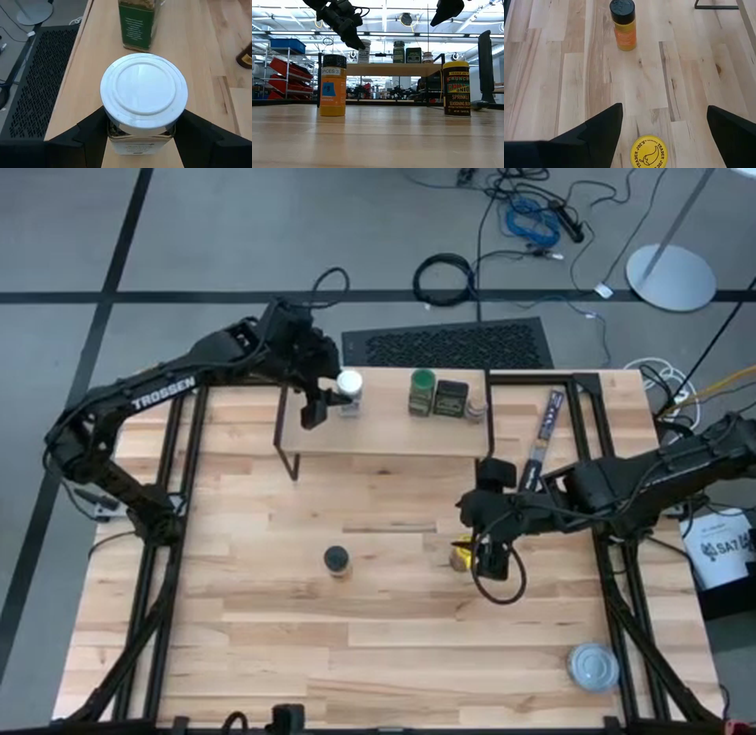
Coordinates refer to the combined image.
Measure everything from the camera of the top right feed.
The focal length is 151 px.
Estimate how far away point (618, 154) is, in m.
0.288
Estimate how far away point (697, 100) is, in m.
0.336
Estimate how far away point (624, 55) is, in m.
0.358
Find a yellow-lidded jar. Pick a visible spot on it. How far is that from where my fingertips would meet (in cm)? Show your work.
Where the fingertips would meet: pixel (666, 111), depth ≈ 10.9 cm
Yellow-lidded jar: pixel (649, 151), depth ≈ 19.2 cm
Forward = object depth - fingertip depth = 19.2 - 10.9 = 8.3 cm
Right of the fingertips ≈ -1.3 cm
Down from the fingertips ≈ 6.6 cm
Total distance = sqrt(forward^2 + right^2 + down^2) = sqrt(8.3^2 + (-1.3)^2 + 6.6^2) = 10.7 cm
